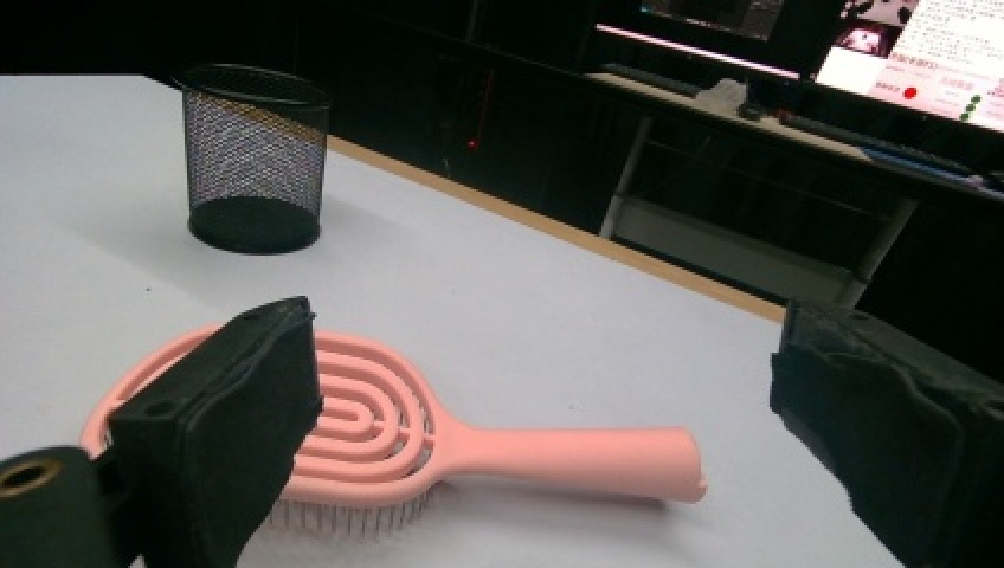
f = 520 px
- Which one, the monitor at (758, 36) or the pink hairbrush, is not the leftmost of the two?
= the monitor
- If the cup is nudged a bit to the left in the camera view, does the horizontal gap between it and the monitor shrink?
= no
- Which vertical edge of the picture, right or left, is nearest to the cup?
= left
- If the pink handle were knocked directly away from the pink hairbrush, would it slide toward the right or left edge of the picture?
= right
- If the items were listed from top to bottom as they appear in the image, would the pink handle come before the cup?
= no
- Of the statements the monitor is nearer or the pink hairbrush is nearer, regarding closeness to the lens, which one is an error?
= the monitor is nearer
